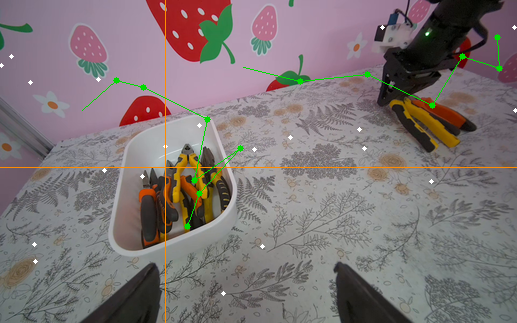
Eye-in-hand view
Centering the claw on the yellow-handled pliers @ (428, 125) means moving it 13 inches to the right and 0 inches up.
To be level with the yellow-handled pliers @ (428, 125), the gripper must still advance 11 inches.
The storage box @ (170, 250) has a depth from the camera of 8 inches.
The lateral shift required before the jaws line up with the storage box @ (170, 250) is 4 inches to the left.
